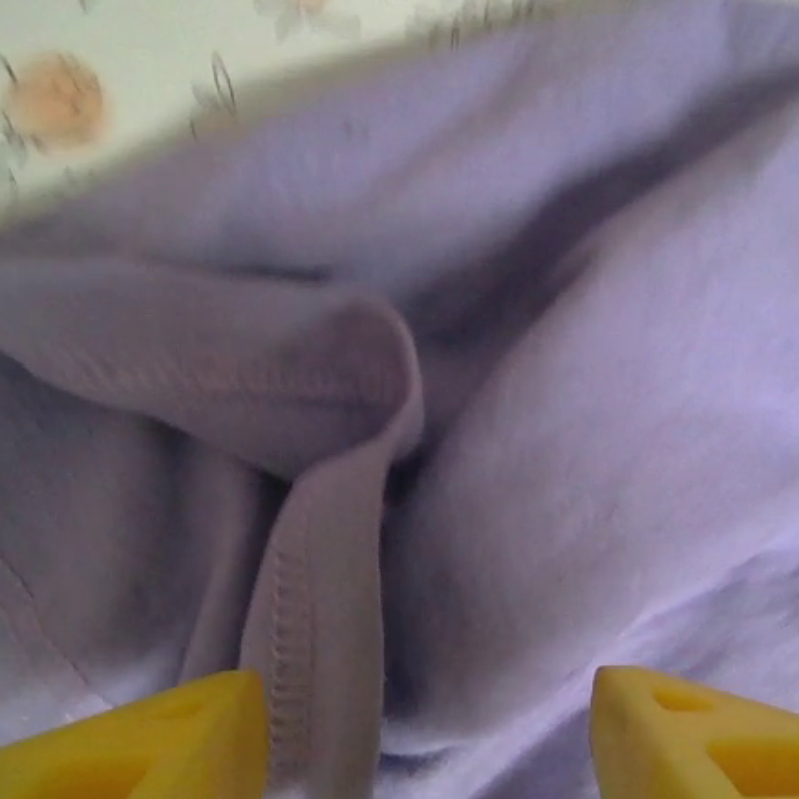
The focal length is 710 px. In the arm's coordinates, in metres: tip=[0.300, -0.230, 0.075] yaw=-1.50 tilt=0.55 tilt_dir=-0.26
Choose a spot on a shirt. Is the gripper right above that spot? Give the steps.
Shirt: pixel (328, 606)
Where the gripper would land: (390, 645)
Error right in the picture ≈ -0.012 m
Error up in the picture ≈ 0.010 m
Picture right, in the arm's axes = (cos(yaw), sin(yaw)) = (cos(-1.50), sin(-1.50)) = (0.071, -0.997)
Picture up, in the arm's axes = (-sin(yaw), cos(yaw)) = (0.997, 0.071)
Move = error right × picture right + error up × picture up = -0.012 × (0.071, -0.997) + 0.010 × (0.997, 0.071) = (0.009, 0.013) m
Goal = tip + move = (0.300, -0.230) + (0.009, 0.013) = (0.309, -0.217) m
Length of the move = √(0.009² + 0.013²) = 0.016 m
Lined up (within 0.02 m)? 0.016 < 0.02, so yes
